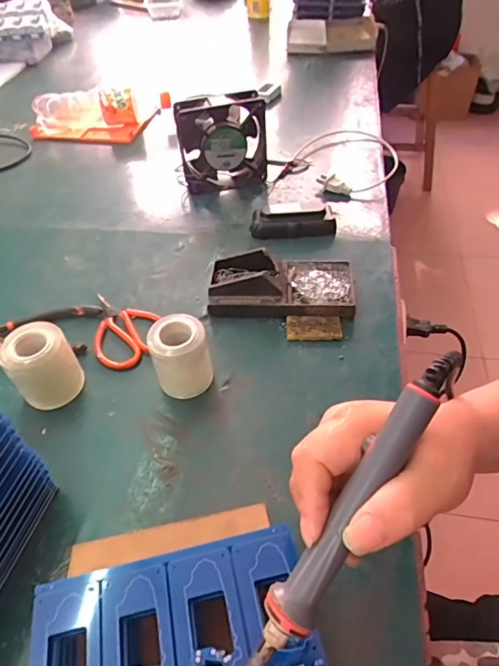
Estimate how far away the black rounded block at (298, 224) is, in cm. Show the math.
Endpoints: (250, 225), (336, 222)
Real size ≈ 11.3 cm
Size in the image = √((336 - 250)² + (225 - 222)²) = 86 px
Focal length ≈ 470 px
Distance = focal length × real size / size in the image = 470 × 11.3 / 86 = 61.8 cm
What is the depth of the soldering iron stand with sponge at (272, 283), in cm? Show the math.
Endpoints: (210, 282), (353, 283)
Real size ≈ 16.0 cm
Size in the image = √((353 - 210)² + (283 - 282)²) = 143 px
Distance = focal length × real size / size in the image = 470 × 16.0 / 143 = 52.6 cm
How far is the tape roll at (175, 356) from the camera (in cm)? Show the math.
Endpoints: (169, 315), (194, 397)
Real size ≈ 8.1 cm
Size in the image = √((194 - 169)² + (397 - 315)²) = 86 px
Distance = focal length × real size / size in the image = 470 × 8.1 / 86 = 44.3 cm
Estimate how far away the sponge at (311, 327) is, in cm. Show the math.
Endpoints: (285, 328), (342, 329)
Real size ≈ 6.1 cm
Size in the image = √((342 - 285)² + (329 - 328)²) = 57 px
Distance = focal length × real size / size in the image = 470 × 6.1 / 57 = 50.3 cm
